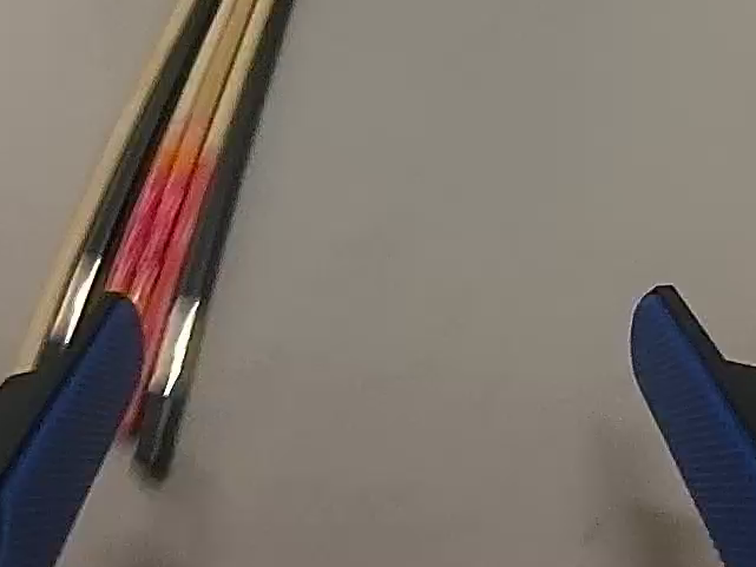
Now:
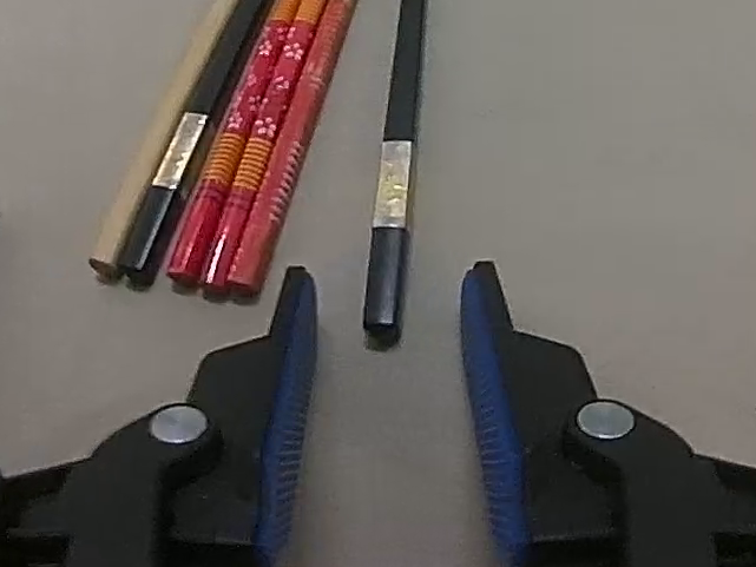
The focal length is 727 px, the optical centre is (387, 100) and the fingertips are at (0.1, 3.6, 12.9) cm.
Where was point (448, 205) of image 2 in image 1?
[295, 322]
